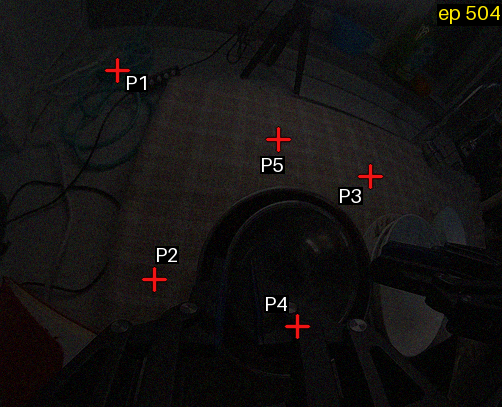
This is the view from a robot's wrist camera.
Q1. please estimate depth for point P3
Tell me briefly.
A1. Its depth is about 0.313 m.

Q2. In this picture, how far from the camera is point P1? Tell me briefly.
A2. It's about 0.235 m away.

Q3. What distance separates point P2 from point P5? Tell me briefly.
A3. Around 0.224 m.

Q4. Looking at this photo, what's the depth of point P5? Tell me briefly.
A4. Looks like 0.287 m.

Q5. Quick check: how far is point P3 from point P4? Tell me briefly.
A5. Just about 0.310 m.

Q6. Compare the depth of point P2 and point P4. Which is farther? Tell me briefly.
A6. Point P2 lies farther out.

